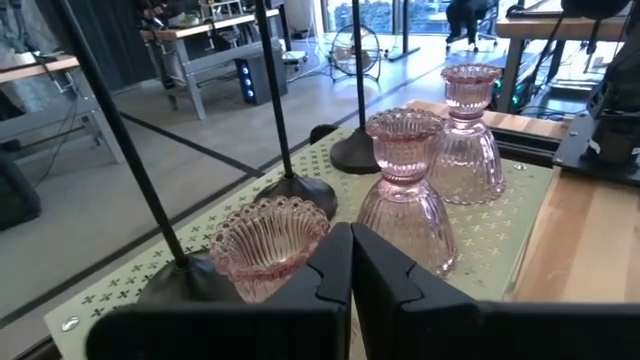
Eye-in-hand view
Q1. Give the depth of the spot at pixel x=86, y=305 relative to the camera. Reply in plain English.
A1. It's roughly 0.7 feet from the lens.

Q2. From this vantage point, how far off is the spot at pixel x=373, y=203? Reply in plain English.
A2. Looks like 0.6 feet.

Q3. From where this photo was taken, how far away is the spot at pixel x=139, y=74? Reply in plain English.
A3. I'd estimate 15.3 feet.

